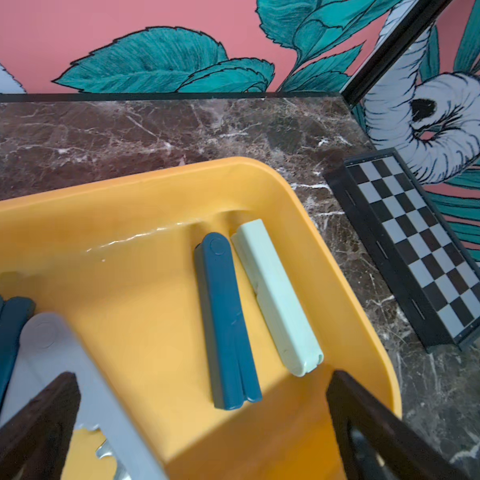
1. How much more forward travel do the fingers need to be level with the chequered board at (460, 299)?
A. 0.11m
B. 0.20m
B.
2. Estimate how far the chequered board sits to the left or right of the gripper tips.
A. left 0.32m
B. right 0.32m
B.
